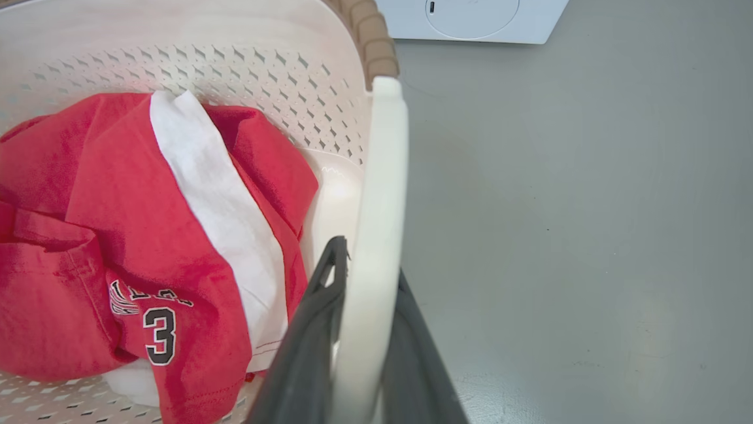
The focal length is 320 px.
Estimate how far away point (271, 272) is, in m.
0.175
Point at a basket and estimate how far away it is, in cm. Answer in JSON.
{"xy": [249, 29], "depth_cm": 14.1}
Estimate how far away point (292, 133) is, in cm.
19.8
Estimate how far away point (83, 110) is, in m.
0.182
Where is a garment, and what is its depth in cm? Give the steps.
Location: (127, 261)
Edges: (77, 377), (169, 95)
Apparent size = √((169 - 77)² + (377 - 95)²) = 297 px
Real size ≈ 16.8 cm
Distance from the camera = focal length × real size / apparent size = 320 × 16.8 / 297 = 18.1 cm
